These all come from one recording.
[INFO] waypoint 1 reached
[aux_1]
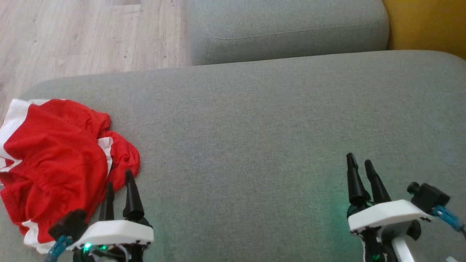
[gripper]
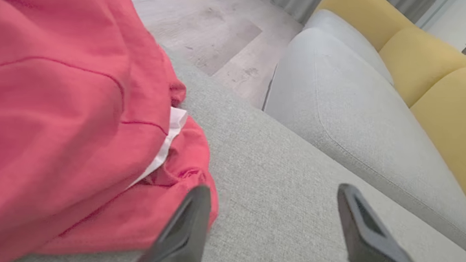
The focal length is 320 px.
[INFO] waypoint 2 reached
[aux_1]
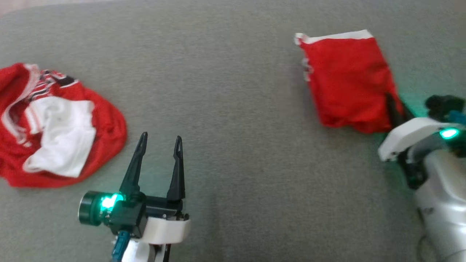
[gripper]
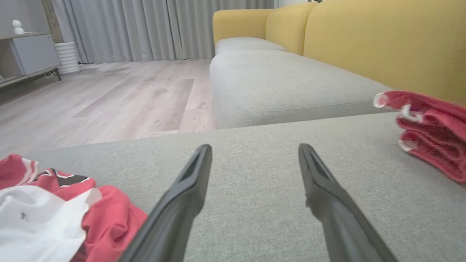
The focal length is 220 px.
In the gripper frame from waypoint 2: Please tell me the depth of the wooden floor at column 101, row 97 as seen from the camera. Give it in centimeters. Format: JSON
{"result_cm": 185.9}
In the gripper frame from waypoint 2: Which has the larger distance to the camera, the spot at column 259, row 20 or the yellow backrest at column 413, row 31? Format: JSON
{"result": "spot at column 259, row 20"}
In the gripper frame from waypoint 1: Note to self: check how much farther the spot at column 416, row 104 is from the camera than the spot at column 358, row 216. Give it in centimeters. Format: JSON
{"result_cm": 143.6}
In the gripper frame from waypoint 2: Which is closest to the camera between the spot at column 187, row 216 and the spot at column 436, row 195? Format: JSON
{"result": "spot at column 187, row 216"}
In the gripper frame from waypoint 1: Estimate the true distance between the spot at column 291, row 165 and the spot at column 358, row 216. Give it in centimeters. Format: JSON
{"result_cm": 24.1}
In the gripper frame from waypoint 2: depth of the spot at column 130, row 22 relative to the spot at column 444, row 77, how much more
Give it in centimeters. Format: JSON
{"result_cm": 270.5}
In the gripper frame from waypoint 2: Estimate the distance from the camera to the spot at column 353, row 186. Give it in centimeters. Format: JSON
{"result_cm": 21.8}
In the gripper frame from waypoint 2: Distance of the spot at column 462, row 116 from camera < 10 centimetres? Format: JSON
{"result": false}
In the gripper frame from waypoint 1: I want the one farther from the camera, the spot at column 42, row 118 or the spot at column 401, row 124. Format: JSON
{"result": "spot at column 401, row 124"}
